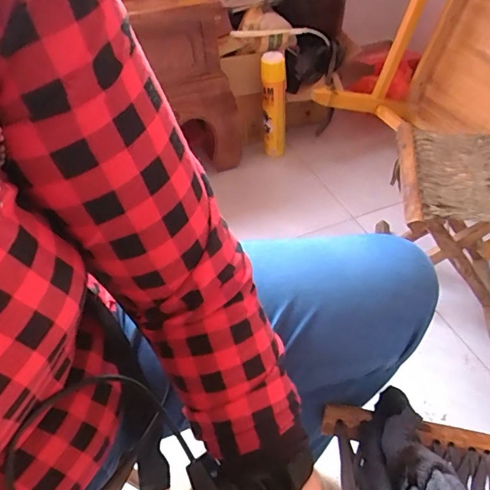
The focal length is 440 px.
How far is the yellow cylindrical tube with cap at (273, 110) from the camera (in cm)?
126.9
